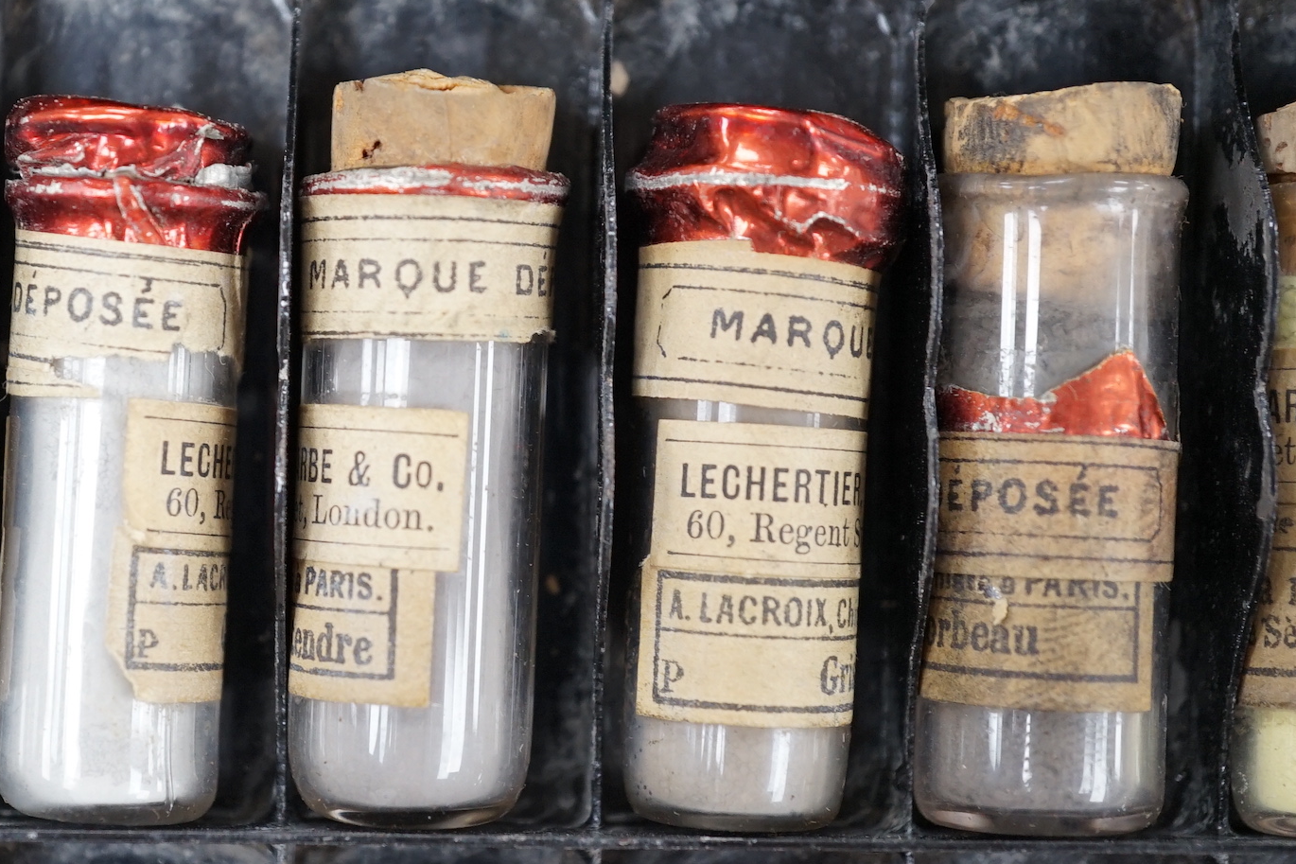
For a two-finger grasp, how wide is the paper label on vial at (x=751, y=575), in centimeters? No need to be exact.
I'd estimate 2 centimeters.
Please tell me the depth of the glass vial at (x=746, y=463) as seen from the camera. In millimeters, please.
Roughly 196 millimeters.
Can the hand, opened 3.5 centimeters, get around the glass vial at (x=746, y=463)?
Yes
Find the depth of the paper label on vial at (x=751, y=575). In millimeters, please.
196 millimeters.
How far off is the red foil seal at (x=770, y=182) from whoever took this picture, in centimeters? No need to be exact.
Depth: 20 centimeters.
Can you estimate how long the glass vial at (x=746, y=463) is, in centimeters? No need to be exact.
close to 5 centimeters
